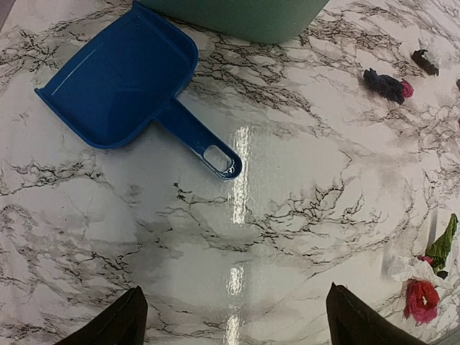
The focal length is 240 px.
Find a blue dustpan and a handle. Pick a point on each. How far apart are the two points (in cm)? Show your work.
Blue dustpan: at (122, 83), depth ~ 18.0 cm
Handle: at (175, 118), depth ~ 17.2 cm
Gap across the image ~ 6.2 cm
Depth gap = 18.0 - 17.2 = 0.8 cm
Distance = sqrt(gap across the image**2 + depth gap**2) = sqrt(6.2**2 + 0.8**2) = 6.3 cm
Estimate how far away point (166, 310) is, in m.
0.177
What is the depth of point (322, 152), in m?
0.205
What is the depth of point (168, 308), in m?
0.177
